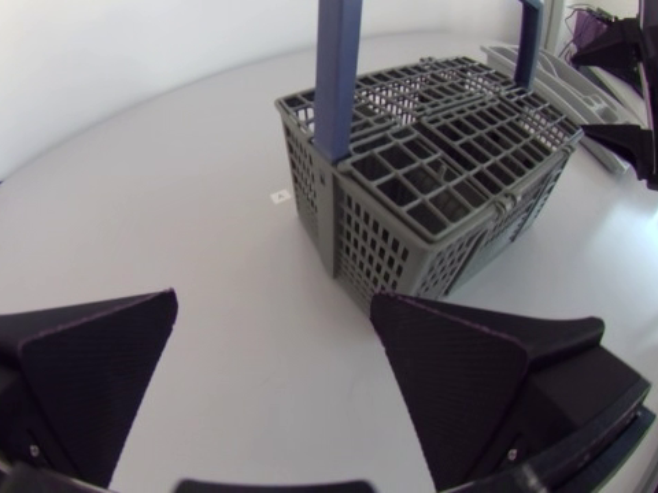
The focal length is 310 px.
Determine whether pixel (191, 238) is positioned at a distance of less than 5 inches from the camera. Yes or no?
No.
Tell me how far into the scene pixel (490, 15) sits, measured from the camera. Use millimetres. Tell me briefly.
The camera sees pixel (490, 15) at a depth of 742 millimetres.
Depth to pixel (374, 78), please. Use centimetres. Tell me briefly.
The estimated depth of pixel (374, 78) from the camera is 19.0 centimetres.
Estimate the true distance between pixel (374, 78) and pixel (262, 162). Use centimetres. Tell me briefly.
The direct distance between pixel (374, 78) and pixel (262, 162) works out to 18.2 centimetres.
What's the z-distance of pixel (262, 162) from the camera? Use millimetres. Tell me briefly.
The distance from the camera to pixel (262, 162) is 335 millimetres.
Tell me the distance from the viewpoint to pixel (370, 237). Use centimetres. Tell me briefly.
In this image, the depth of pixel (370, 237) is roughly 15.5 centimetres.
